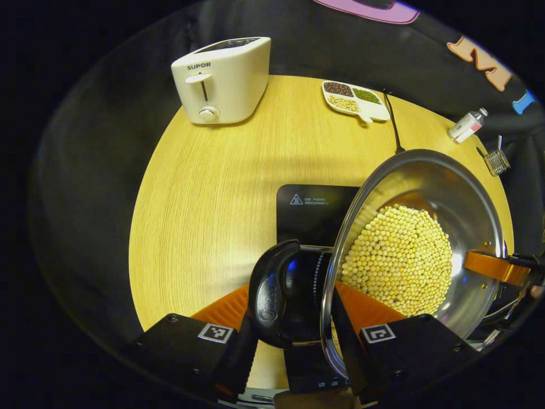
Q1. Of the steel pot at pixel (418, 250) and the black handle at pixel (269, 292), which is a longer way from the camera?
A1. the steel pot

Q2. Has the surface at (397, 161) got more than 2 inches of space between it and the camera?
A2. yes

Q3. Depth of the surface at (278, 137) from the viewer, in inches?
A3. 10.1 inches

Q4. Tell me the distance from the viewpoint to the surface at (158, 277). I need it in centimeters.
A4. 18.0 centimeters

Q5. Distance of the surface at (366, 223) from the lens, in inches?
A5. 6.2 inches

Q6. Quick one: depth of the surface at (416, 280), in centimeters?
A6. 13.2 centimeters

